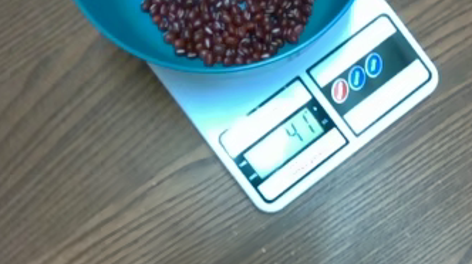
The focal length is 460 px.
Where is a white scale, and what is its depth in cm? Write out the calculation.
Position in the image: (287, 115)
Opposite edges: (208, 142), (388, 5)
Size in the image = √((388 − 208)² + (142 − 5)²) = 226 px
Real size ≈ 15.1 cm
Depth = focal length × real size ÷ size in the image = 460 × 15.1 ÷ 226 = 30.7 cm
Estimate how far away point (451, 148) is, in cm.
32.0
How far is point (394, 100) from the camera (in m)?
0.308
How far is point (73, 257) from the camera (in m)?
0.311
